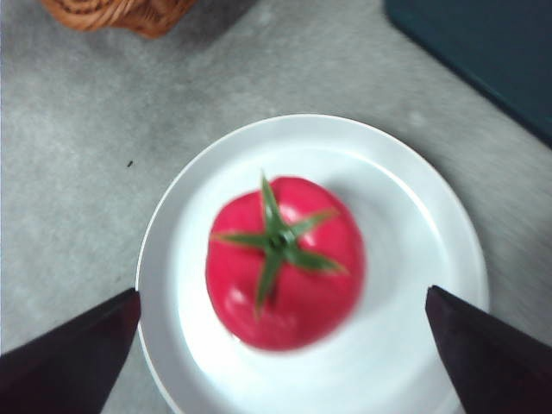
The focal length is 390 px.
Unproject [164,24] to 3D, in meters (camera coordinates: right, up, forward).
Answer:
(-0.083, 0.126, 0.272)

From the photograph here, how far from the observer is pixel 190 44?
27.6 centimetres

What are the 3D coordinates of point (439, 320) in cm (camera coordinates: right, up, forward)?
(4.5, -3.3, 11.2)

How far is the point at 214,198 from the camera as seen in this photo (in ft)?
0.795

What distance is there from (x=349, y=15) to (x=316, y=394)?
0.229 m

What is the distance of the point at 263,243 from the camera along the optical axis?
171 millimetres

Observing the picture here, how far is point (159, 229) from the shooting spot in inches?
9.28

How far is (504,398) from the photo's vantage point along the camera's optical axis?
0.282 feet

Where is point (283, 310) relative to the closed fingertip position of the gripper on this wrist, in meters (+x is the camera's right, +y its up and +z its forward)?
(-0.001, -0.014, 0.041)

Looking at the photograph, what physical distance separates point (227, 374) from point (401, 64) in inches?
8.24

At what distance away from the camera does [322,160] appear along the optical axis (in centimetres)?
23.1

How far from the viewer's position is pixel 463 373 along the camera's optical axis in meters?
0.101

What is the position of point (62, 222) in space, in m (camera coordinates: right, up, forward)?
(-0.152, -0.012, 0.271)

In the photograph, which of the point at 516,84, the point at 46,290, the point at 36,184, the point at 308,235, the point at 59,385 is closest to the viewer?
the point at 59,385

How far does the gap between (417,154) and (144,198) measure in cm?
17.4

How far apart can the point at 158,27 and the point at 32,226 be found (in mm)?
166

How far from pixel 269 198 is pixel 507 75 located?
153 mm

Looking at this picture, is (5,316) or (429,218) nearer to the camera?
(429,218)

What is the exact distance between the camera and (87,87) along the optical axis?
29.0 cm

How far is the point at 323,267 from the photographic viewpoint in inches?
6.41

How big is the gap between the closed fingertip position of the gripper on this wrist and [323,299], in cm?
4.6

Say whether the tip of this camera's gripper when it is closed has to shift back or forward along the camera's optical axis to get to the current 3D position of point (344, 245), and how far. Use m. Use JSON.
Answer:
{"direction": "forward", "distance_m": 0.045}

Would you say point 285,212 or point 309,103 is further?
point 309,103

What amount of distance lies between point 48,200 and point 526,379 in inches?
11.64

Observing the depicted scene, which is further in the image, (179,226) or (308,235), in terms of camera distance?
(179,226)

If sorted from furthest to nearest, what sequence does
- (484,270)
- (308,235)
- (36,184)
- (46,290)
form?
1. (36,184)
2. (46,290)
3. (484,270)
4. (308,235)

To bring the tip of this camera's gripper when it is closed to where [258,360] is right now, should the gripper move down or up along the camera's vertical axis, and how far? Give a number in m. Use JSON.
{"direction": "down", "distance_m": 0.057}
